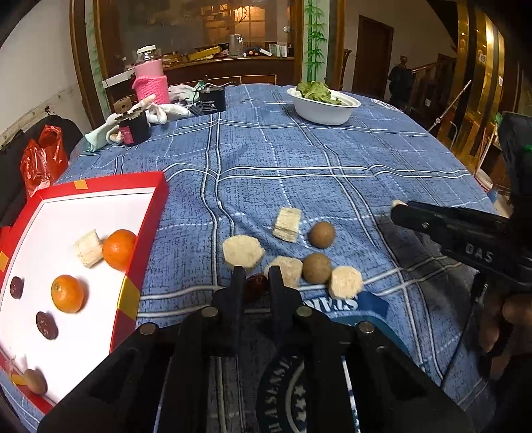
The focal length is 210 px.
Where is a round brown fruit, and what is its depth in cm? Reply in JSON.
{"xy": [316, 265], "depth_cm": 13.5}
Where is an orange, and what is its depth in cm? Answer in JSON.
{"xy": [117, 248], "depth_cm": 13.0}
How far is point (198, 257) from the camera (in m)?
0.156
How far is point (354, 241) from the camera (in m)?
0.165
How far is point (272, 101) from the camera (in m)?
0.438
